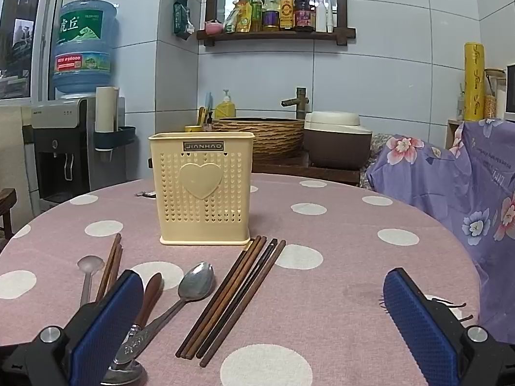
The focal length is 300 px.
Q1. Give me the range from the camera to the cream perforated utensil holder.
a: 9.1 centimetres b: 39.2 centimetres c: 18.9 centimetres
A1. b: 39.2 centimetres

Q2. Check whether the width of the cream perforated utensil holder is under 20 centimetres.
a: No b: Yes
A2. b: Yes

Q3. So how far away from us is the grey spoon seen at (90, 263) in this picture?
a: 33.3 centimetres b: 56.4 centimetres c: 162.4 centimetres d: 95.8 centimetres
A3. a: 33.3 centimetres

